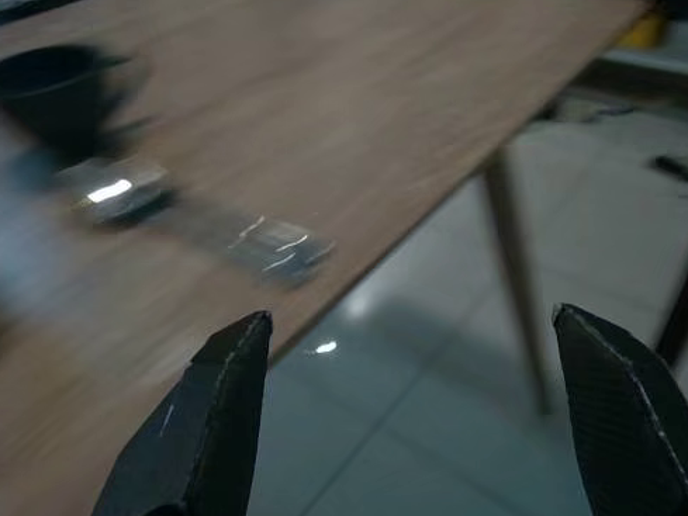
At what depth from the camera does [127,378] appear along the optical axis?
0.947 ft

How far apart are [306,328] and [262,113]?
260mm

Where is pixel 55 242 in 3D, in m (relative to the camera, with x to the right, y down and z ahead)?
(-0.186, -0.010, 0.383)

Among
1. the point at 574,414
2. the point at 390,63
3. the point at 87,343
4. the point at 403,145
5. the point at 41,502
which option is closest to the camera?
the point at 574,414

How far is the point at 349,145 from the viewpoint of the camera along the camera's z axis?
17.40 inches

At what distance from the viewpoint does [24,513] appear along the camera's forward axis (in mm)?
241

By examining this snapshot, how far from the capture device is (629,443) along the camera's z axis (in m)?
0.078

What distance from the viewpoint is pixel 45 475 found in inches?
9.96

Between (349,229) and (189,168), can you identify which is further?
(189,168)

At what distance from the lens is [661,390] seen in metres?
0.078

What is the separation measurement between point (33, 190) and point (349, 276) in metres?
0.263

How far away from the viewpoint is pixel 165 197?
414 millimetres

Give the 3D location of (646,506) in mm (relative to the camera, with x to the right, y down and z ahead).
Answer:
(39, 32, 72)

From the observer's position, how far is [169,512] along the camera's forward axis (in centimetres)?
6.7

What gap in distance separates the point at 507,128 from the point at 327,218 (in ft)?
0.543

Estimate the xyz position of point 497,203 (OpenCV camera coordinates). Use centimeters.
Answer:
(19.6, -7.0, 72.3)

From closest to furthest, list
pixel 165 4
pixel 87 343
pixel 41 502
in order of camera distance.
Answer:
pixel 41 502 < pixel 87 343 < pixel 165 4

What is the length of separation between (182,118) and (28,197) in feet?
0.465

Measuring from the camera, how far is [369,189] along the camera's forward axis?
0.391m

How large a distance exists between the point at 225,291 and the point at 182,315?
0.027m

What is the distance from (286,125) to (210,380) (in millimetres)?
413

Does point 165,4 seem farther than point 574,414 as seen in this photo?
Yes

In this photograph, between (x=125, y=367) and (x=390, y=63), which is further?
(x=390, y=63)
